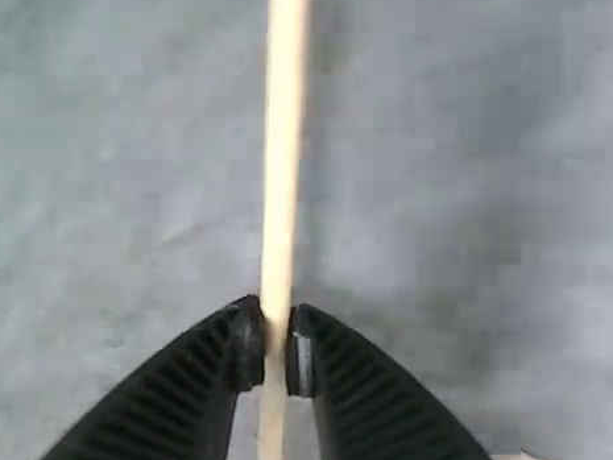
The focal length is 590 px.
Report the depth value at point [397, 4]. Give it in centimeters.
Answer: ~11.5 centimeters
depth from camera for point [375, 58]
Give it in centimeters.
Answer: ~12.0 centimeters
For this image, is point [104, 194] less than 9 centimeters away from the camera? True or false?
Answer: false
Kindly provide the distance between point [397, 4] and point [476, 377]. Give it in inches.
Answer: ~4.0 inches
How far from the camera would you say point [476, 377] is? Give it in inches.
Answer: ~6.4 inches
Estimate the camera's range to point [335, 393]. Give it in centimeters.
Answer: ~10.3 centimeters
